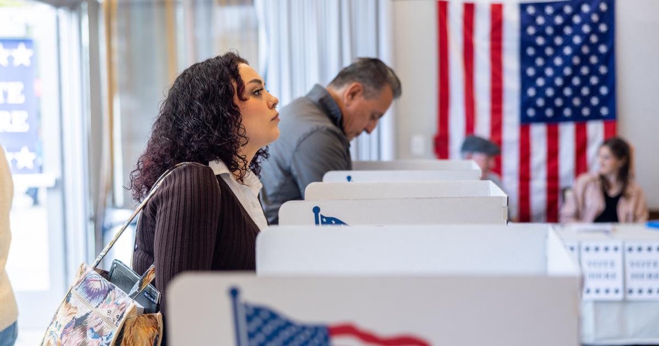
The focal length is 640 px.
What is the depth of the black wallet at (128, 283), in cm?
114.1
